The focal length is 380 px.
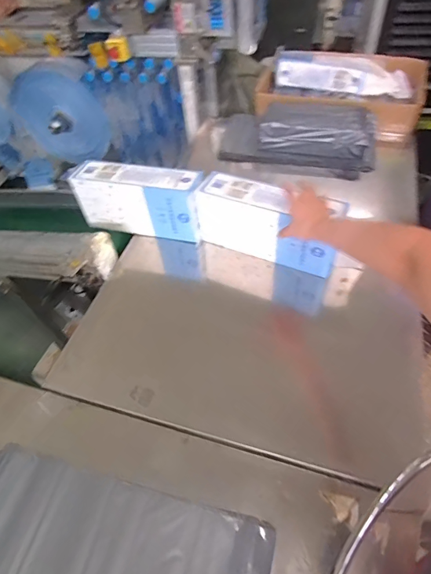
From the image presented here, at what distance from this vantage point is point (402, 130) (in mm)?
1225

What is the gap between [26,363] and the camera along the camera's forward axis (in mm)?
1700

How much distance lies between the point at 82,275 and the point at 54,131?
1.067 meters

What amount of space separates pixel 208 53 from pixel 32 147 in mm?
1032

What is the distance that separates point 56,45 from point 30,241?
32.45 inches

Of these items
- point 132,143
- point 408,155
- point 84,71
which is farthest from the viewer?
point 132,143

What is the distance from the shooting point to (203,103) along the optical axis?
5.634 ft

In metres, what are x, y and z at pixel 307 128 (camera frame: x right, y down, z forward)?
(0.272, -0.472, 1.113)

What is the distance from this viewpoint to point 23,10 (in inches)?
53.43

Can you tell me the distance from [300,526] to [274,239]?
556 mm

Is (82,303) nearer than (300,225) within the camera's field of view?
No

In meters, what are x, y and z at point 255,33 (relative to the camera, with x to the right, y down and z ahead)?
(0.138, -0.883, 1.303)

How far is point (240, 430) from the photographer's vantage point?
0.672 m

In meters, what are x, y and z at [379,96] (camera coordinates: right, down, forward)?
(0.601, -0.696, 1.371)

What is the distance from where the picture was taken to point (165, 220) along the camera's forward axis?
0.914m

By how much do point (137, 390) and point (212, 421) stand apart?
0.156 meters

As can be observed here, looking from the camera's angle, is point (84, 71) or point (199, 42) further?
point (84, 71)

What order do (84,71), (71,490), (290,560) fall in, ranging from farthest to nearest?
(84,71) → (71,490) → (290,560)

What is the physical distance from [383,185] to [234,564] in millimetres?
1021

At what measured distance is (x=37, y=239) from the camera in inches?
36.41

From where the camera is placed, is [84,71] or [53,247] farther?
[84,71]

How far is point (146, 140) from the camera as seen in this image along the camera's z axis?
5.554 feet

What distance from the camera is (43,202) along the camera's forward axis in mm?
1128
